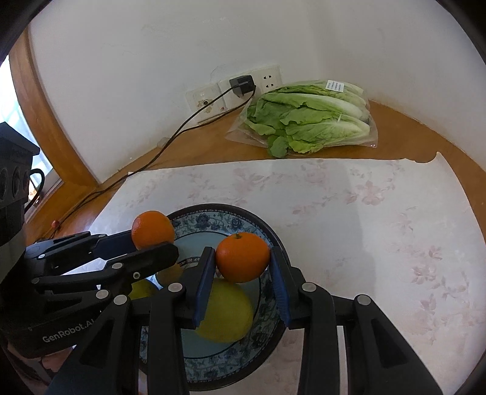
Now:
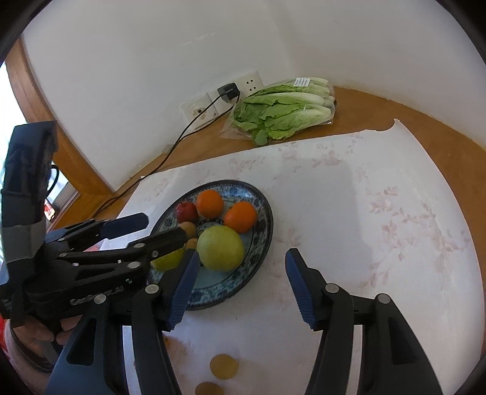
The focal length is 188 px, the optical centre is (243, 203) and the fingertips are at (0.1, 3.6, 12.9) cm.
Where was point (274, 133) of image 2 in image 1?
[296, 144]
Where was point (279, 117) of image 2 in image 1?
[305, 125]
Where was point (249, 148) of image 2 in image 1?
[261, 158]
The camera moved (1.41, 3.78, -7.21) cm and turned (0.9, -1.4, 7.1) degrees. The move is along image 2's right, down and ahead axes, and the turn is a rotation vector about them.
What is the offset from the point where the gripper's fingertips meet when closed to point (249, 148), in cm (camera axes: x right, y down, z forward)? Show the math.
Same point in image 1: (261, 158)
Lens distortion: small
With the camera's turn undone = (261, 158) rotated by (-0.9, 1.4, -7.1) degrees = (260, 159)
Disparity in x = 260 - 249 = 11 px
Pixels from centre = 260 - 243 = 17 px
Depth = (focal length · move right - pixels from centre · move ahead) / disparity = (188 · 1.41 - 17 · (-7.21)) / 11 = (265.08 - (-122.57)) / 11 = 387.65 / 11 = 35.2 cm
Right of the camera ≈ 1.1 cm
Down from the camera ≈ -10.6 cm
From the fingertips = (right, down, depth) - fingertips = (1.1, -10.6, 35.2) - (0.1, 3.6, 12.9) = (1.0, -14.2, 22.3) cm
Between the fingers? no
